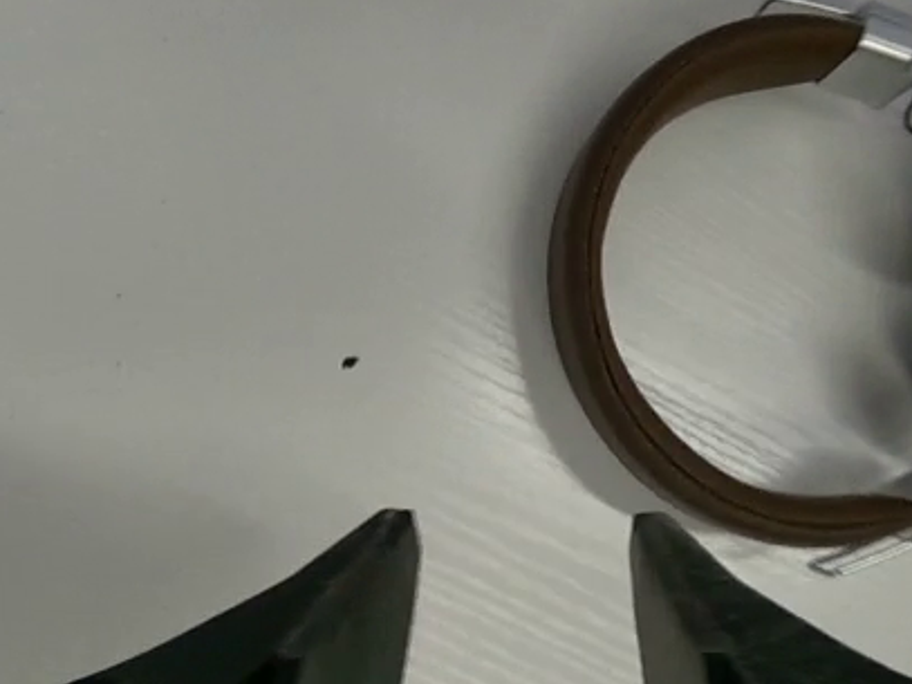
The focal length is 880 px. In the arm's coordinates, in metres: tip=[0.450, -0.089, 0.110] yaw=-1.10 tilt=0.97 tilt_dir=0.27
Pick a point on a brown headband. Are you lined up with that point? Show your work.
Brown headband: at (767, 50)
Where the gripper would land if lowered vertically: (435, 507)
Gap right in the image: about 0.084 m
Gap up in the image: about 0.122 m
Image right, in the arm's axes = (cos(yaw), sin(yaw)) = (cos(-1.10), sin(-1.10)) = (0.454, -0.891)
Image up, in the arm's axes = (-sin(yaw), cos(yaw)) = (0.891, 0.454)
Move = gap right * image right + gap up * image up = 0.084 * (0.454, -0.891) + 0.122 * (0.891, 0.454) = (0.147, -0.019) m
Goal = tip + move = (0.450, -0.089) + (0.147, -0.019) = (0.597, -0.108) m
Length of the move = sqrt(0.147^2 + (-0.019)^2) = 0.148 m
Lined up (within 0.02 m)? 0.148 >= 0.02, so no
